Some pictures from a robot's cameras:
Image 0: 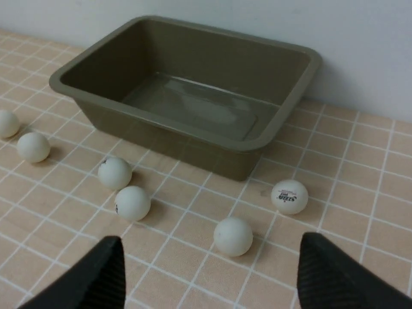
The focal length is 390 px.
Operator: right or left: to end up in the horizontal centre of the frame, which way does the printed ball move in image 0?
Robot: left
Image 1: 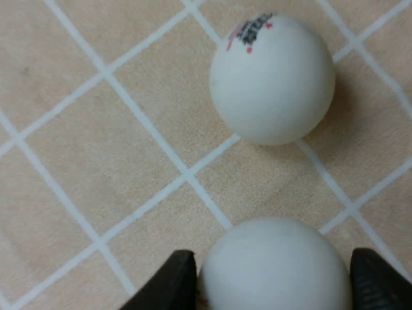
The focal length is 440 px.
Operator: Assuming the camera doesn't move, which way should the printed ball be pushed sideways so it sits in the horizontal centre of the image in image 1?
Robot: left
